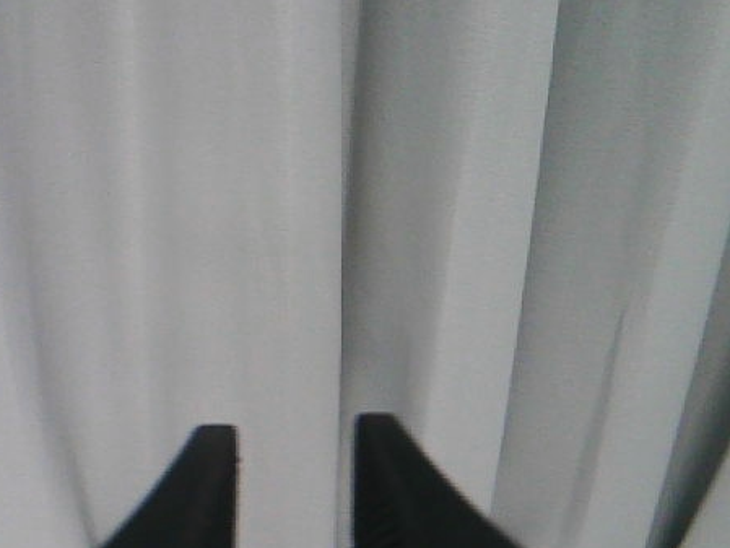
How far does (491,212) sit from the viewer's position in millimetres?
440

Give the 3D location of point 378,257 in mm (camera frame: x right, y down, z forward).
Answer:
(8, -10, 487)

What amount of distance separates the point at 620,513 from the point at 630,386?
0.12 metres

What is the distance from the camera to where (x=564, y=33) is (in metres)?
0.43

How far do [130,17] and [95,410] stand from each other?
0.26 m

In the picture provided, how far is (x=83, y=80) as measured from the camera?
1.351 feet

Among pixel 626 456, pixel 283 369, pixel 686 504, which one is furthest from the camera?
pixel 686 504

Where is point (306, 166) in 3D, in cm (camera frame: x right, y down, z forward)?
(-3.2, -5.8, 43.1)

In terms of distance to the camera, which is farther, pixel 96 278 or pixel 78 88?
pixel 96 278

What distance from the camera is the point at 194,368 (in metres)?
0.50

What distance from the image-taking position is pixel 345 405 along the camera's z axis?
0.54m

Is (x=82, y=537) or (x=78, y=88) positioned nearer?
(x=78, y=88)

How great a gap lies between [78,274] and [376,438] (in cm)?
40.1

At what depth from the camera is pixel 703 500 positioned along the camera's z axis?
56.9cm

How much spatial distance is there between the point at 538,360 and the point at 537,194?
0.380 ft

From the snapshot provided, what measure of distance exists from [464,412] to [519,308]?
82mm

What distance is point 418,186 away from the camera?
0.45m

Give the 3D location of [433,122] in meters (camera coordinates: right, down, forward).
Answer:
(0.036, -0.081, 0.429)

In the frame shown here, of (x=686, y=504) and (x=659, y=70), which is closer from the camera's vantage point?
(x=659, y=70)

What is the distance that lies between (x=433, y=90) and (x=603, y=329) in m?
0.18

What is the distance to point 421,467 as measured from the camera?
101 mm

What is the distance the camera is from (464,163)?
0.43 meters

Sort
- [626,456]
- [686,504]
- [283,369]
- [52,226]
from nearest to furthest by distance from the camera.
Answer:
1. [52,226]
2. [283,369]
3. [626,456]
4. [686,504]
